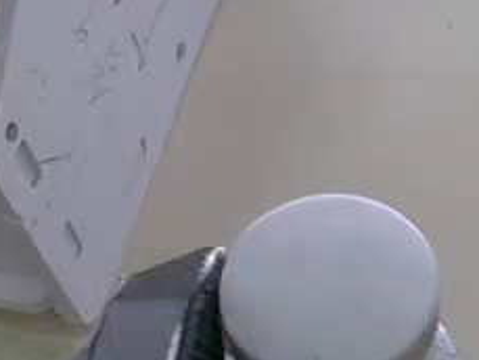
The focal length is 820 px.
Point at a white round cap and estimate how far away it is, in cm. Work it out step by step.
Location: (327, 291)
Edges: (224, 323), (436, 323)
Apparent size = 436 - 224 = 212 px
Physical size: about 2.2 cm
Distance from the camera = focal length * physical size / apparent size = 820 * 2.2 / 212 = 8.5 cm
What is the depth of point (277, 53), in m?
0.242
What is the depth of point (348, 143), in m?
0.218
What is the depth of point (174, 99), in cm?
23.1
